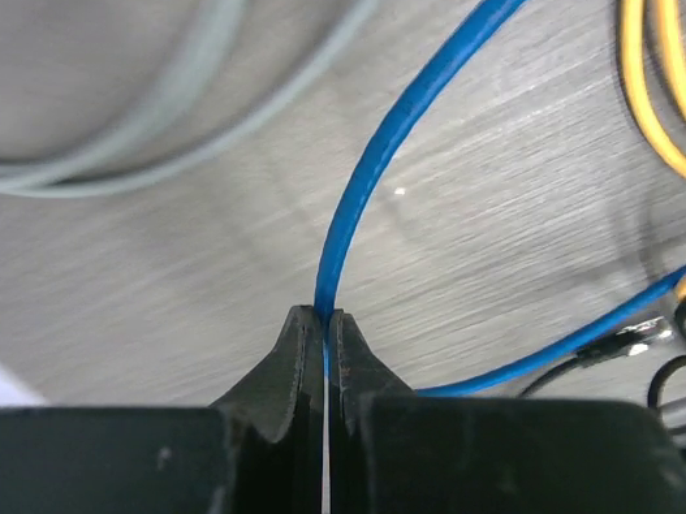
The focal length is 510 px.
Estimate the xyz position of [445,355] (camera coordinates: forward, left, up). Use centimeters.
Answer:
(27.8, -5.6, -5.4)

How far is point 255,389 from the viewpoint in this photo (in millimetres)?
85

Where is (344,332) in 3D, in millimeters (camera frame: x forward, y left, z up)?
(118, 0, -17)

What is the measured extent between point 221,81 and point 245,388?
146 millimetres

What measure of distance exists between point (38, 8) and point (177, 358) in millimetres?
185

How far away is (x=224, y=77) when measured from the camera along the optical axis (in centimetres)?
19.5

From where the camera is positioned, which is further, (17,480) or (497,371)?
(497,371)

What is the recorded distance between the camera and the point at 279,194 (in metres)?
0.23

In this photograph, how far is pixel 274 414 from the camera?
0.07 meters

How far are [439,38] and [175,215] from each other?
0.448 ft

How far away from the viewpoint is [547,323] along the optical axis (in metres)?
0.26

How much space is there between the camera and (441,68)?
0.11 m

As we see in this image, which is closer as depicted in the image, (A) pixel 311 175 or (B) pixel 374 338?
(A) pixel 311 175

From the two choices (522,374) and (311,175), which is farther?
(522,374)

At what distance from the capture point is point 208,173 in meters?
0.22

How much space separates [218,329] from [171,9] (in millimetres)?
159

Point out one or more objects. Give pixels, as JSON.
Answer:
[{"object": "blue cable", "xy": [438, 82]}]

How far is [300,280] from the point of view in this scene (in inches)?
9.93
